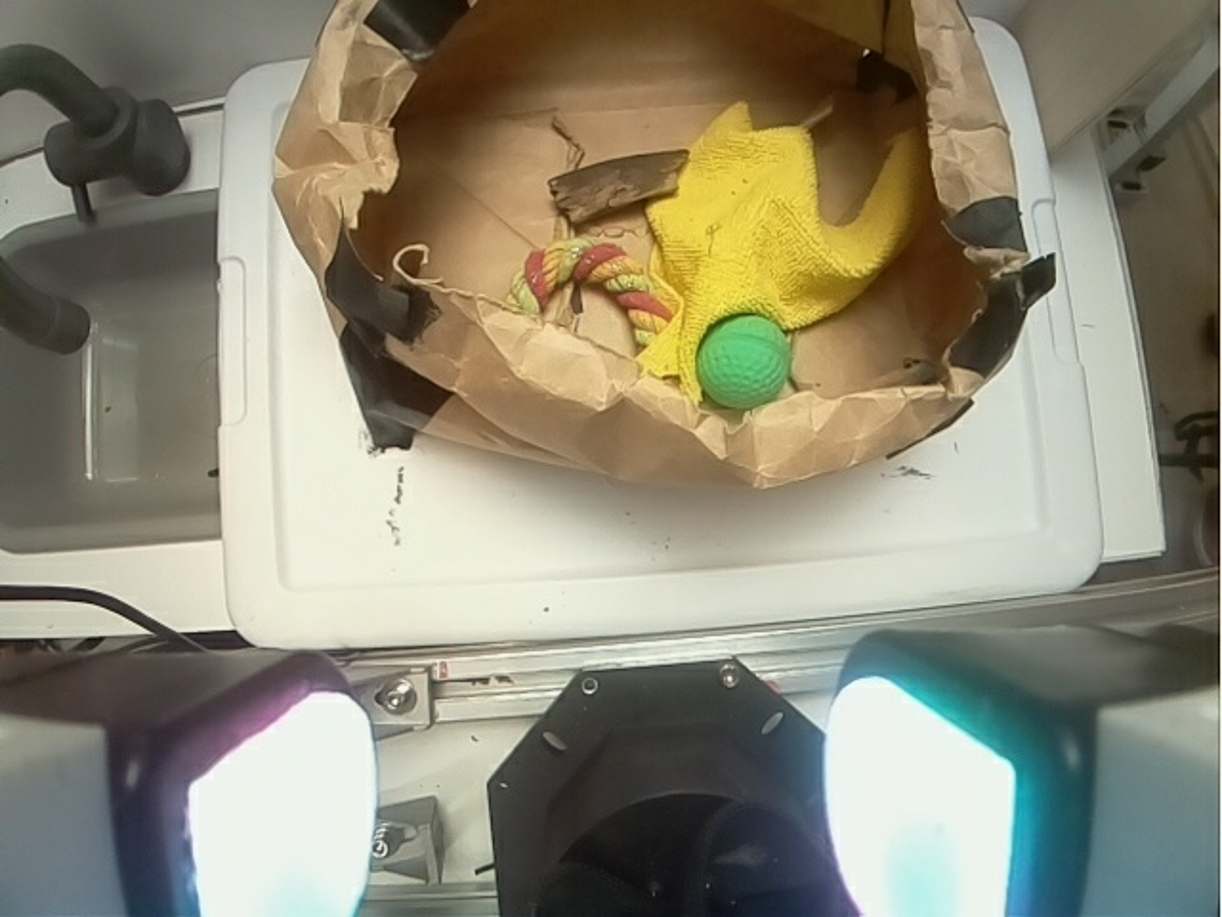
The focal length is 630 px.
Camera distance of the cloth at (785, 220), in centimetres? Approx. 25.1 centimetres
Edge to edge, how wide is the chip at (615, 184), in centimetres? Approx. 2.1 centimetres
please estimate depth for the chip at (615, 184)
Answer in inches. Approx. 10.8 inches
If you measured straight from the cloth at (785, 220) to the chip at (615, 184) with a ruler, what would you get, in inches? Approx. 3.0 inches
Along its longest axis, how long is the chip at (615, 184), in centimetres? Approx. 6.3 centimetres
